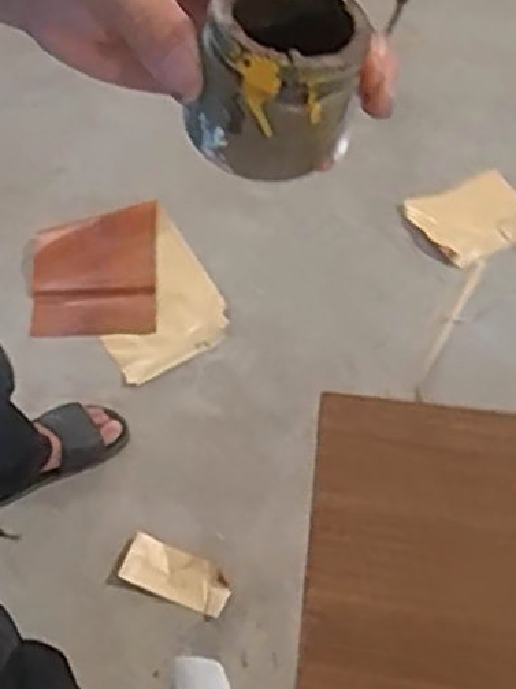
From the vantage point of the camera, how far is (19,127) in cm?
171.9

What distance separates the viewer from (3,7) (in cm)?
35.1

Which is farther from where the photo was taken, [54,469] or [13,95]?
[13,95]

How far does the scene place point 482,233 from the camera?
1555mm

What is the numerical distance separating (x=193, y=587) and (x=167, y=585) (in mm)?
38

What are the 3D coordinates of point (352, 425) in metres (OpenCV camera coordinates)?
(0.055, 0.047, 0.530)

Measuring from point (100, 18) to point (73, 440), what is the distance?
1.124 m

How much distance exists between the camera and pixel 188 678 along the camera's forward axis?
1.271 meters

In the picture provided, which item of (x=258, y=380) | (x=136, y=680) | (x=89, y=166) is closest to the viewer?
(x=136, y=680)

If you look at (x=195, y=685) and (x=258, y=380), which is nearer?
(x=195, y=685)

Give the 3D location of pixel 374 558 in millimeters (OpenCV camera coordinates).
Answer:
(63, 116, 503)

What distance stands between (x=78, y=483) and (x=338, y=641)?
96.5cm

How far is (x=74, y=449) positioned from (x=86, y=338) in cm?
20.6

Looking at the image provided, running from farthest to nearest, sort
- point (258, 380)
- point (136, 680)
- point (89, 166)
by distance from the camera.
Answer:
1. point (89, 166)
2. point (258, 380)
3. point (136, 680)

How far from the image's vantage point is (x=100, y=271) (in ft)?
5.033

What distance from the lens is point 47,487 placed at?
1.380 meters

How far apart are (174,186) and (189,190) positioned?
0.038 meters

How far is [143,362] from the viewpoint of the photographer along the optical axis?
147.6 centimetres

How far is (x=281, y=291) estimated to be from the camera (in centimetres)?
151.1

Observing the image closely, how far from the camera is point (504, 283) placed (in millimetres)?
1531

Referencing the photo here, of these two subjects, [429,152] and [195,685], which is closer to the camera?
[195,685]

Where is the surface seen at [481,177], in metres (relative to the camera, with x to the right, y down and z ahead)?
(0.402, -0.304, 1.569)

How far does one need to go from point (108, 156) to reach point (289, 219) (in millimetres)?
424
